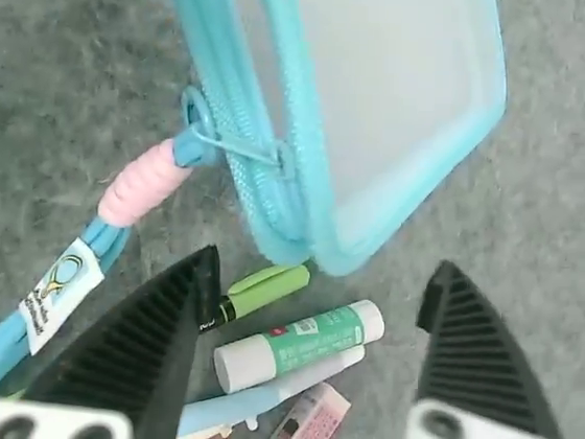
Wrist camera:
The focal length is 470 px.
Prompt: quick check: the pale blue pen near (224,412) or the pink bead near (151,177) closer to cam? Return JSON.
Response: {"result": "pink bead"}

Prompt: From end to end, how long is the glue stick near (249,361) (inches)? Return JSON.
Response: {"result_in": 3.2}

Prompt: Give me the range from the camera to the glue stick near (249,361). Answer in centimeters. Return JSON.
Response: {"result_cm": 19.9}

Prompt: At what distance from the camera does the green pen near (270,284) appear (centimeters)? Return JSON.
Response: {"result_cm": 20.9}

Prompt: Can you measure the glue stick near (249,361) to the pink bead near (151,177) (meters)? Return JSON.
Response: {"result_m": 0.102}

